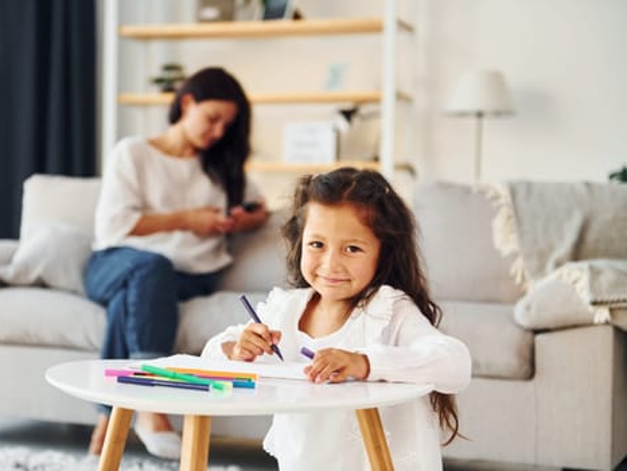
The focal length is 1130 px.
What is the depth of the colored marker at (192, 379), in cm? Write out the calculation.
Edge pixels: (141, 367), (232, 388)
Actual size across the view ≈ 11.4 cm
Apparent size = √((232 - 141)² + (388 - 367)²) = 93 px
Distance = focal length · actual size / apparent size = 1130 · 11.4 / 93 = 138.5 cm
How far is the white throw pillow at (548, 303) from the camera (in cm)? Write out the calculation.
Edge pixels: (513, 316), (589, 307)
Actual size across the view ≈ 17.1 cm
Apparent size = √((589 - 513)² + (316 - 307)²) = 77 px
Distance = focal length · actual size / apparent size = 1130 · 17.1 / 77 = 250.9 cm
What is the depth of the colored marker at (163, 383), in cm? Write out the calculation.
Edge pixels: (116, 378), (209, 388)
Actual size across the view ≈ 11.4 cm
Apparent size = √((209 - 116)² + (388 - 378)²) = 94 px
Distance = focal length · actual size / apparent size = 1130 · 11.4 / 94 = 137.0 cm
